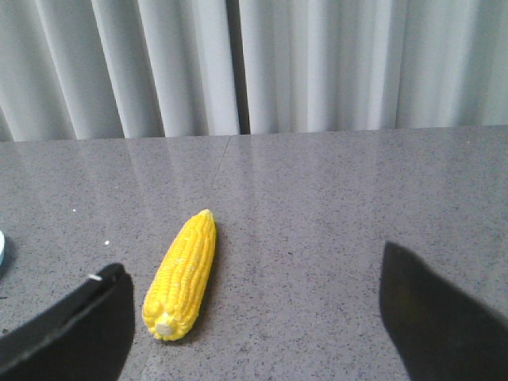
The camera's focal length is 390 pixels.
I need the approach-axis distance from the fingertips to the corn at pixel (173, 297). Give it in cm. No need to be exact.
About 19 cm along the axis.
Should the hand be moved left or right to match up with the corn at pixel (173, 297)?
Easy: left.
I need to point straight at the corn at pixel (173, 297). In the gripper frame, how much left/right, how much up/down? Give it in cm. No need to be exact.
Move 7 cm left and 14 cm down.
